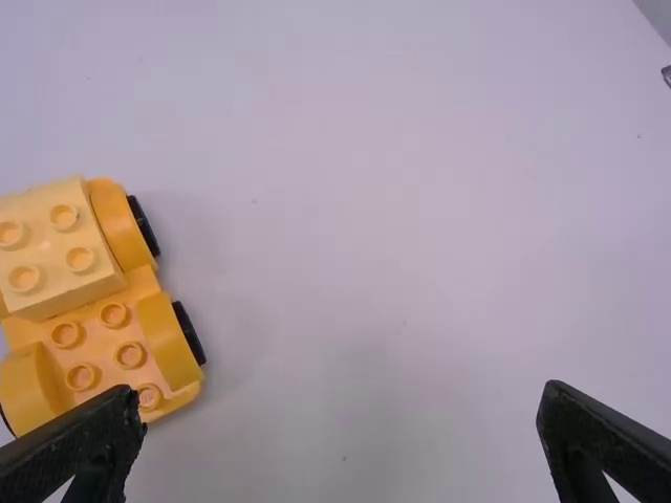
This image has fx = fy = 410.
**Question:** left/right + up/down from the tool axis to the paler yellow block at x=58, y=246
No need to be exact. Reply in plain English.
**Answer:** Lining up the fingers on the paler yellow block at x=58, y=246 means moving them 4 inches to the left and 1 inch up.

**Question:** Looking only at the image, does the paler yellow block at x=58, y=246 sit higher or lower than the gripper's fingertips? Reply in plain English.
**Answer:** In the image, the paler yellow block at x=58, y=246 appears higher than the gripper's fingertips.

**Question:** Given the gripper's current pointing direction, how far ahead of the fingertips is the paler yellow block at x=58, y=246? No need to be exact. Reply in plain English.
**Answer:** The paler yellow block at x=58, y=246 lies ahead of the gripper tips, along the gripper axis, by 2 inches.

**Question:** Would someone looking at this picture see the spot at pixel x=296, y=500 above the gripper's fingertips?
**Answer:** No.

